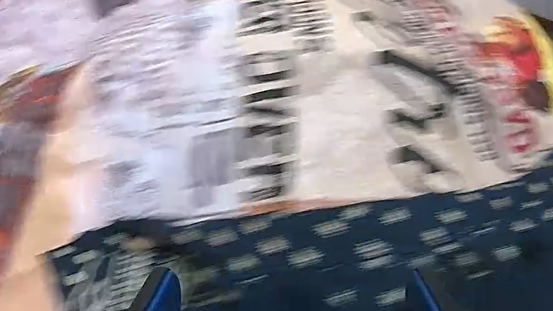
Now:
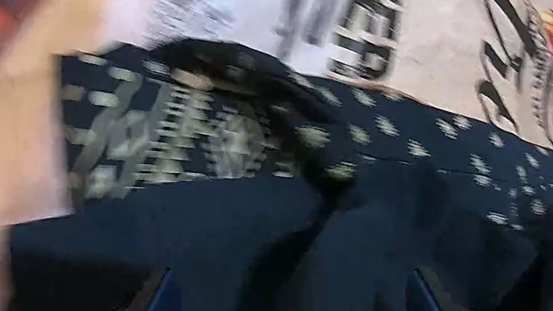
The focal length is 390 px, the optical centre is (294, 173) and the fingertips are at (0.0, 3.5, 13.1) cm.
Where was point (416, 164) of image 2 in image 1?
[291, 274]
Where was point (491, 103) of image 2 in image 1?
[413, 167]
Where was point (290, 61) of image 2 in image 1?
[208, 205]
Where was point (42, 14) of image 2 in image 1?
[27, 225]
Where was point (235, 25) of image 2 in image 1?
[159, 190]
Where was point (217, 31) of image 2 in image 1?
[148, 200]
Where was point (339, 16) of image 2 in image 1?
[234, 154]
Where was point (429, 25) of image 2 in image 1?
[321, 124]
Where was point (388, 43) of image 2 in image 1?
[285, 158]
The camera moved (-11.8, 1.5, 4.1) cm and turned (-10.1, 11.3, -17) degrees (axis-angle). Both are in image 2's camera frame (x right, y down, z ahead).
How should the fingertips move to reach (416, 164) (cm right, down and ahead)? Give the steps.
In image 1: (291, 274)
Lens distortion: small
Corrected for the turn = (291, 274) rotated by (10.1, -11.3, 17) degrees = (196, 189)
Parallax in x = 196 - 416 = -220 px
Pixels from centre = 196 - 294 = -98 px
Depth = (focal length · move right - pixels from centre · move ahead) / parallax = (390 · (-11.8) - (-98) · 4.1) / (-220) = (-4602 - (-401.8)) / (-220) = -4200.2 / (-220) = 19.1 cm
Right of the camera ≈ 6.2 cm
Down from the camera ≈ -0.5 cm
Offset = (right, down, depth) - fingertips = (6.2, -0.5, 19.1) - (0.0, 3.5, 13.1) = (6.2, -4.0, 6.0) cm
Would closing now pinch that exact spot? no
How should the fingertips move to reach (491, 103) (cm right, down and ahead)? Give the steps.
In image 1: (413, 167)
Lens distortion: too large to triangulate
Depth ≈ 28.2 cm
Right of the camera ≈ 15.9 cm
Down from the camera ≈ -5.7 cm
Offset = (right, down, depth) - fingertips = (15.9, -5.7, 28.2) - (0.0, 3.5, 13.1) = (15.9, -9.2, 15.1) cm
Would closing now pinch that exact spot? no
